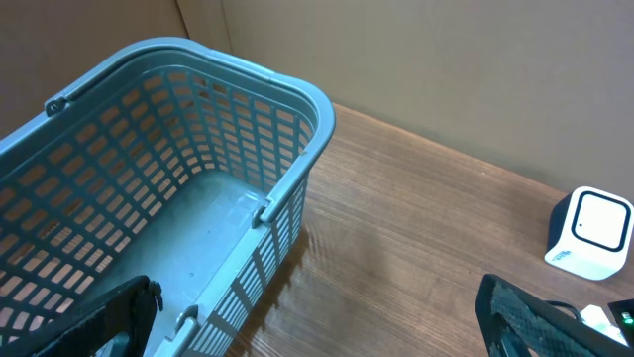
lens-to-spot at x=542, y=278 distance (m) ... 0.527
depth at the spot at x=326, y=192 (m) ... 0.625
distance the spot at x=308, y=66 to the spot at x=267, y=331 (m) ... 0.550
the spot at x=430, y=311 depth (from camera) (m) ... 0.498
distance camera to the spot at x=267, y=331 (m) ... 0.482
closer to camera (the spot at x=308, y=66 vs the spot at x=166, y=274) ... spot at x=166, y=274
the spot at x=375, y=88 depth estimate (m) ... 0.689
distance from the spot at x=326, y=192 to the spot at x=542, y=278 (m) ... 0.393
